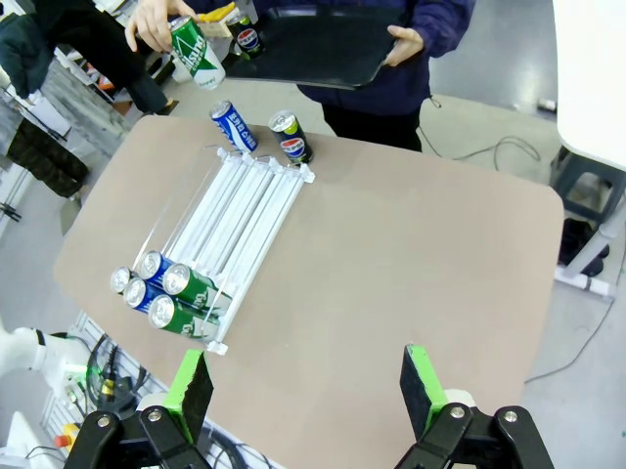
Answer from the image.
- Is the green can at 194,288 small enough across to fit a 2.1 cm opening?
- no
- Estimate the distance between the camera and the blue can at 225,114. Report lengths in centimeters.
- Looks like 66.3 cm.
